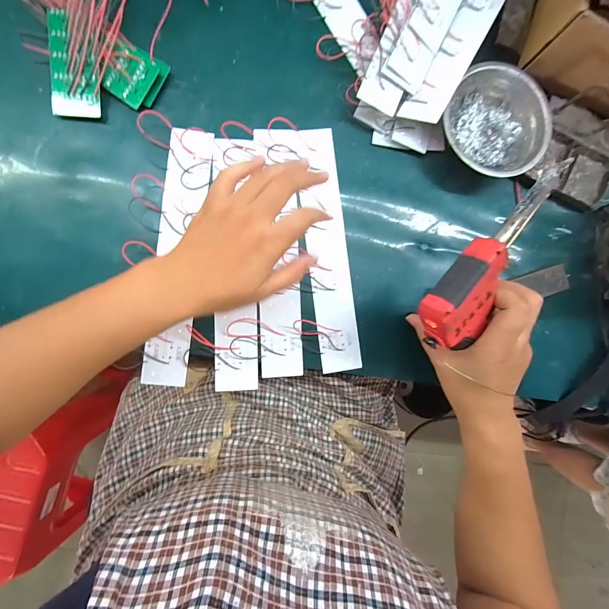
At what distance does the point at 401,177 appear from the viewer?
0.36m

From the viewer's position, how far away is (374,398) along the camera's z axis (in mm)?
431

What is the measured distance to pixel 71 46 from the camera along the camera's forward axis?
12.14 inches

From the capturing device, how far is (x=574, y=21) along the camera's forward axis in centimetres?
30.9

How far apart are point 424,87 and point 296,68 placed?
147 mm

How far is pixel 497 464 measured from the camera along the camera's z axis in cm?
29.1

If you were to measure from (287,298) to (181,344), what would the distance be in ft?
0.41

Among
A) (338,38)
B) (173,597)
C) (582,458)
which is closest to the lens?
(173,597)

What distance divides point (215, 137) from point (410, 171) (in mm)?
228

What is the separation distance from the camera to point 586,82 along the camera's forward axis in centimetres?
36.0

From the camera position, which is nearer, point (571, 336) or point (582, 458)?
point (571, 336)

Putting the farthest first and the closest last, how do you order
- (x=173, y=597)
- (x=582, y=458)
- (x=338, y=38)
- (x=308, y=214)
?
(x=582, y=458)
(x=338, y=38)
(x=308, y=214)
(x=173, y=597)

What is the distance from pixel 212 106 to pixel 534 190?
0.33 meters

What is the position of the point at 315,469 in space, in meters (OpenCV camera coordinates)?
(0.012, 0.177, 0.326)

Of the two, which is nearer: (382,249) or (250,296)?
(250,296)

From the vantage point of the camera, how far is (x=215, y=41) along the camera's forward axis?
0.34m

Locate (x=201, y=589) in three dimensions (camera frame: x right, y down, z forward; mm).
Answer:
(-53, 148, 158)

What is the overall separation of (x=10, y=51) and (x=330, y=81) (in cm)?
33.4

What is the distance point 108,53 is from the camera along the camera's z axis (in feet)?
1.02

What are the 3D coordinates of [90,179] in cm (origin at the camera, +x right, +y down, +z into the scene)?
(-22.9, -13.3, 32.5)

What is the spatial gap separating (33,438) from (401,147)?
0.74 m

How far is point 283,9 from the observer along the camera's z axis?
1.135ft

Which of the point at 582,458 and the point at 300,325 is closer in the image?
the point at 300,325
